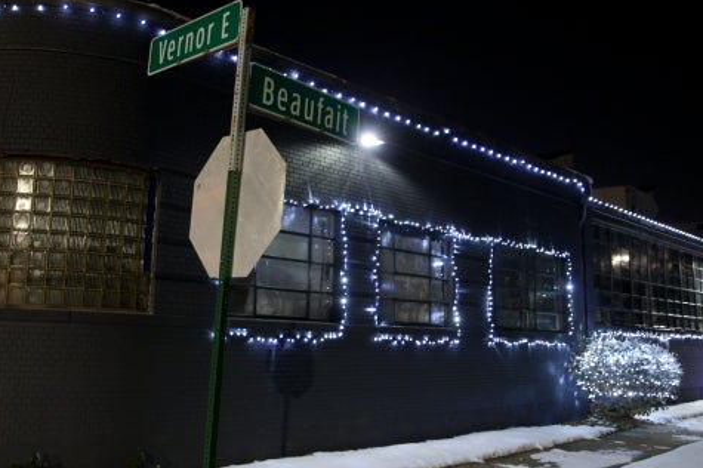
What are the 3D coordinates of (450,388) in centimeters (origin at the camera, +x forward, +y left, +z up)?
(1227, -164, -256)

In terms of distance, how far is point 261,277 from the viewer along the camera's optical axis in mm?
9749

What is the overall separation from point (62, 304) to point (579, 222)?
12.1 metres

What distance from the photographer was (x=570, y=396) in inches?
606

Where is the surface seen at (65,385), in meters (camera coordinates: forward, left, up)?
(7.69, 3.00, -1.59)

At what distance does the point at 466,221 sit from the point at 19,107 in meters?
7.82

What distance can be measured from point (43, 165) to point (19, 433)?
287cm

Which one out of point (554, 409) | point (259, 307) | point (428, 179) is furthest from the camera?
point (554, 409)

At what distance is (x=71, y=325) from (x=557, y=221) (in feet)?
36.2

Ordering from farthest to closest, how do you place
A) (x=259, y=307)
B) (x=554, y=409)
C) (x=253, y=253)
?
1. (x=554, y=409)
2. (x=259, y=307)
3. (x=253, y=253)

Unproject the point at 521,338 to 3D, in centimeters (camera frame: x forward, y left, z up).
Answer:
(1406, -324, -198)

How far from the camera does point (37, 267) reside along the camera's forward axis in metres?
7.95

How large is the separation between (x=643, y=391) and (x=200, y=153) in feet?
33.7

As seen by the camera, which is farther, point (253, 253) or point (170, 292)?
point (170, 292)

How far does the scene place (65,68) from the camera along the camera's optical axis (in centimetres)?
821

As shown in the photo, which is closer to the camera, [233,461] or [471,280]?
[233,461]

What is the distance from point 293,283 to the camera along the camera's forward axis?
10.2 m

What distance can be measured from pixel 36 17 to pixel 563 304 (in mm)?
11683

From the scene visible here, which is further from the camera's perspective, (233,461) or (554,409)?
(554,409)

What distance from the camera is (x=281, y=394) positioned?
9548mm

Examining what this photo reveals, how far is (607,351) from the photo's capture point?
14.8 m

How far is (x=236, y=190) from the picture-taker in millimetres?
4668

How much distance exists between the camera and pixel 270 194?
4662mm
